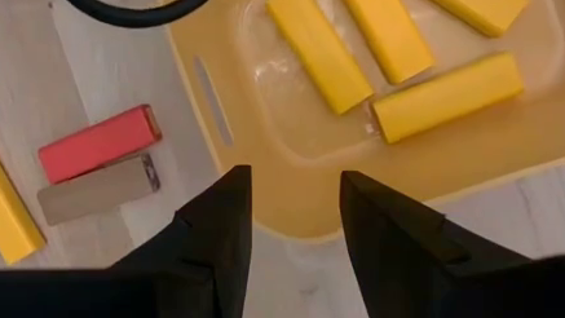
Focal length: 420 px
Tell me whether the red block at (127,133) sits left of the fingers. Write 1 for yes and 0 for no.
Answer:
1
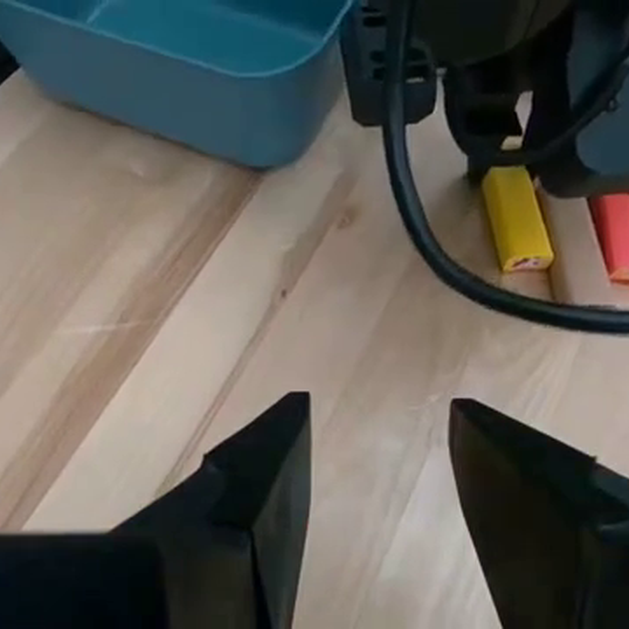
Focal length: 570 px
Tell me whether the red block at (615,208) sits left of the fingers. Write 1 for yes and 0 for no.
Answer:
0
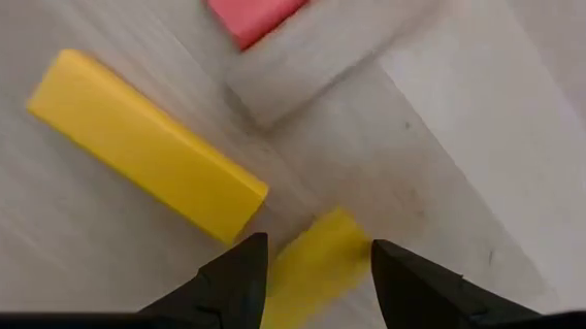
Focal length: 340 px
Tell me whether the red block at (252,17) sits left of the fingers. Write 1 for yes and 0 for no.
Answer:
1
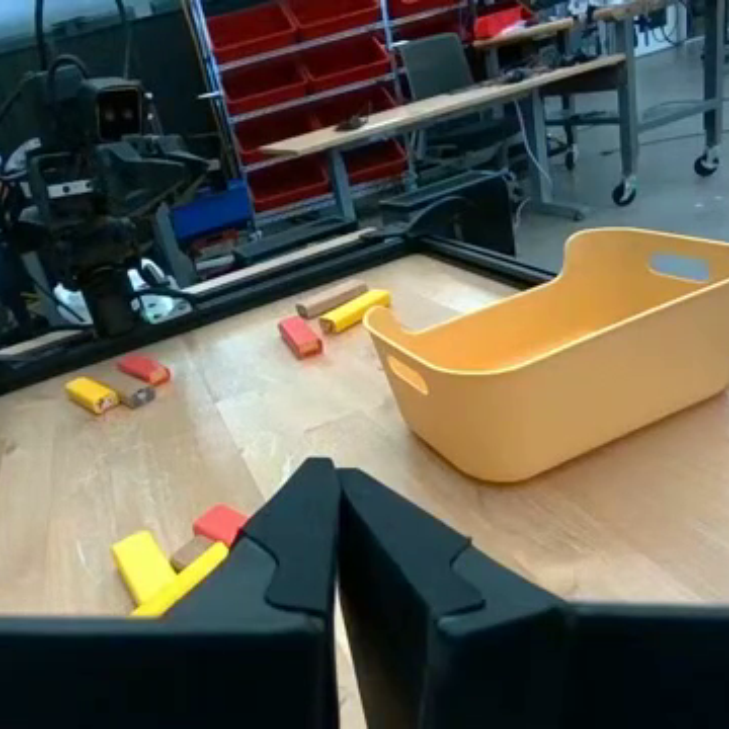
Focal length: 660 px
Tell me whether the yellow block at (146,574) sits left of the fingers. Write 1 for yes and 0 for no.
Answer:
1
